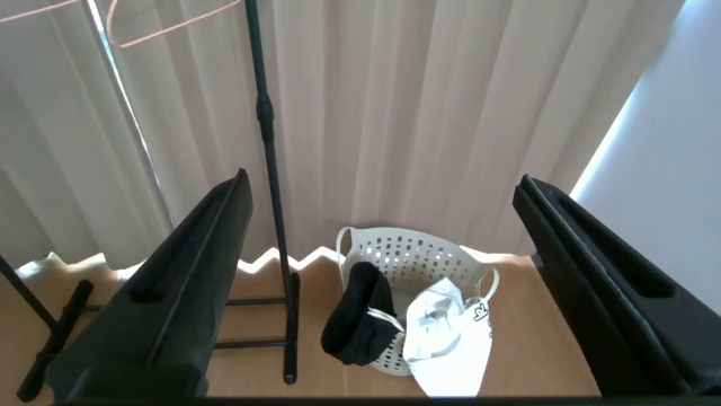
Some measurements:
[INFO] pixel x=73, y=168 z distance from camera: 107 centimeters
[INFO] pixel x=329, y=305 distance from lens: 136 centimeters
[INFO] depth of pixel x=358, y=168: 118 centimeters
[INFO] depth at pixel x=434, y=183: 127 centimeters
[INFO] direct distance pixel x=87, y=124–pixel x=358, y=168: 79 centimeters
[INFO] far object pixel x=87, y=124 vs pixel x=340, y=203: pixel x=340, y=203
